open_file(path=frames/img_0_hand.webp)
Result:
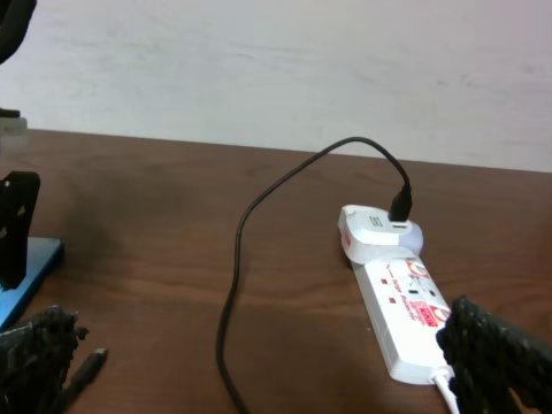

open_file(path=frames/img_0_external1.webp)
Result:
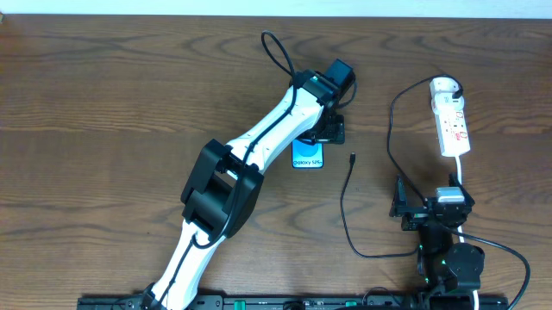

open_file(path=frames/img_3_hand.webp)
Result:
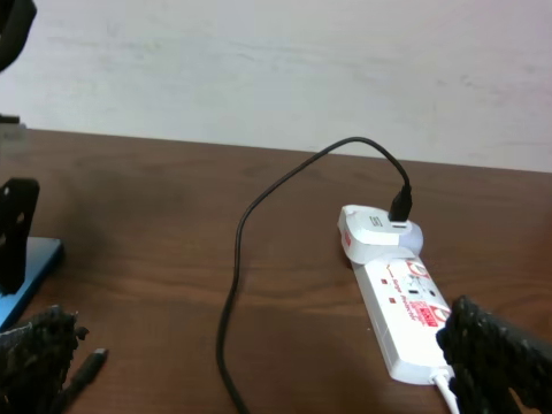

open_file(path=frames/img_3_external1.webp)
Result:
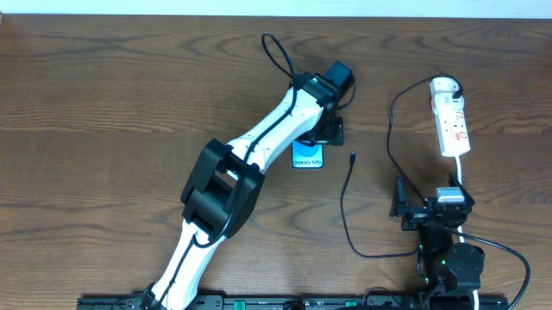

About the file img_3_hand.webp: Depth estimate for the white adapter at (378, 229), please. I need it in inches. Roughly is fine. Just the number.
14
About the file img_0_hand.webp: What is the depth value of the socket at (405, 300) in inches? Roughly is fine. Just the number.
12
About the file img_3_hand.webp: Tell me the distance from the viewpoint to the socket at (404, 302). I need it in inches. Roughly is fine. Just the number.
12
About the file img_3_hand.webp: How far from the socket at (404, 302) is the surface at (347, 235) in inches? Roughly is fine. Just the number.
3
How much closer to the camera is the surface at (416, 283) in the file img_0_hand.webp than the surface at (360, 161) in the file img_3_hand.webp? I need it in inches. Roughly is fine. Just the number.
11
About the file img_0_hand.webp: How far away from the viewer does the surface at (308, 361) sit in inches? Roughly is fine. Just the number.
11
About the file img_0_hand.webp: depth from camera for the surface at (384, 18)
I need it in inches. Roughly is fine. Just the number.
20
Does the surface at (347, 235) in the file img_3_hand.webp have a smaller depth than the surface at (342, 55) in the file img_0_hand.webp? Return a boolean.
true
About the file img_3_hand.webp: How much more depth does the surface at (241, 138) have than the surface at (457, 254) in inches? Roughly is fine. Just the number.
7
